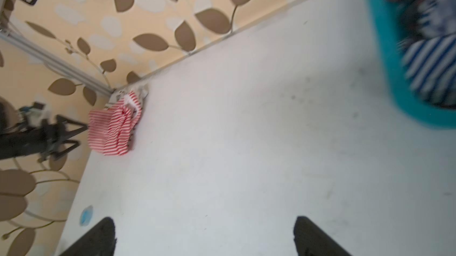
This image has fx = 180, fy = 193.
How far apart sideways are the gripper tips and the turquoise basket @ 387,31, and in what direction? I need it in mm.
right 183 millimeters
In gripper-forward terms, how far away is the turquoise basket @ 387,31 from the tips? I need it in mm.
134 millimeters
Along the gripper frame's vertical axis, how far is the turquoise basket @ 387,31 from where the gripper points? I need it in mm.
up 85 millimeters
